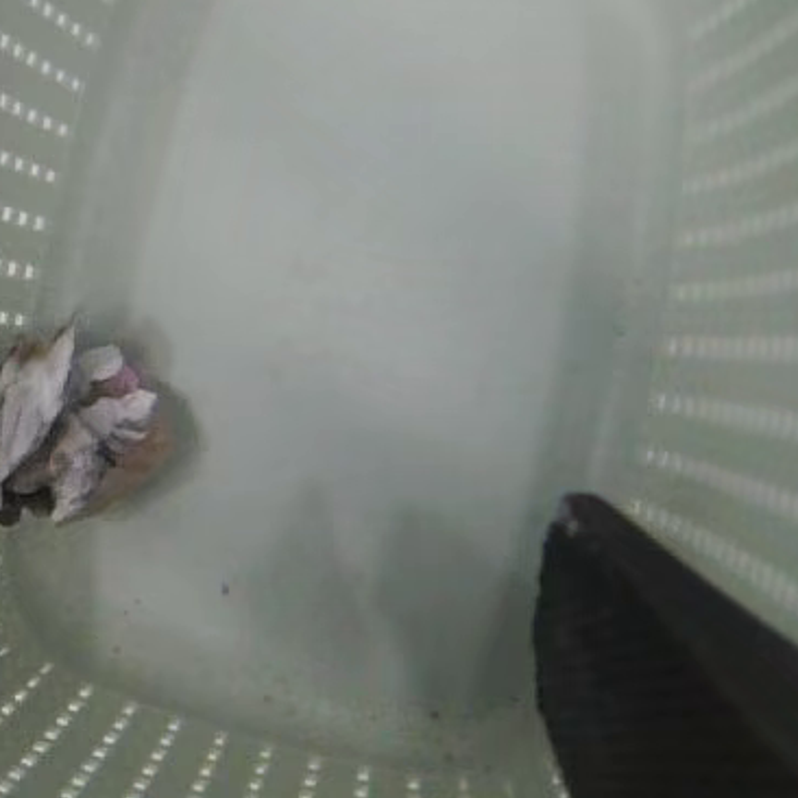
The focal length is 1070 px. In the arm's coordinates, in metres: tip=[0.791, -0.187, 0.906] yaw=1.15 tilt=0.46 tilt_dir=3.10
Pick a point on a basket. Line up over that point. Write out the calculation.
Basket: pixel (485, 160)
Going straight down, the gripper lands at: (342, 422)
Offset right in the picture ≈ 0.031 m
Offset up in the picture ≈ 0.056 m
Picture right, in the arm's axes = (cos(yaw), sin(yaw)) = (cos(1.15), sin(1.15)) = (0.408, 0.913)
Picture up, in the arm's axes = (-sin(yaw), cos(yaw)) = (-0.913, 0.408)
Move = offset right × picture right + offset up × picture up = 0.031 × (0.408, 0.913) + 0.056 × (-0.913, 0.408) = (-0.038, 0.051) m
Goal = tip + move = (0.791, -0.187) + (-0.038, 0.051) = (0.753, -0.136) m
Distance to move = √((-0.038)² + 0.051²) = 0.064 m
Lined up to begin with (within 0.02 m)? 0.064 ≥ 0.02, so no
